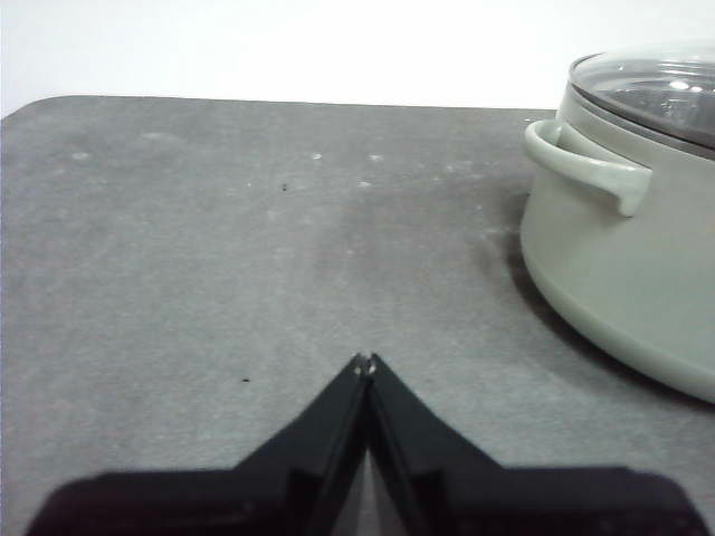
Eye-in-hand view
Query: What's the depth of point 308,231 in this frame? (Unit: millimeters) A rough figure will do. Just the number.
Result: 413
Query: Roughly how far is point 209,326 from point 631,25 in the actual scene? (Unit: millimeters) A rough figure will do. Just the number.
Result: 690
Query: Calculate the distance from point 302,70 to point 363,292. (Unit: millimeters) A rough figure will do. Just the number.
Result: 454
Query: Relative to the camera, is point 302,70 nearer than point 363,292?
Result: no
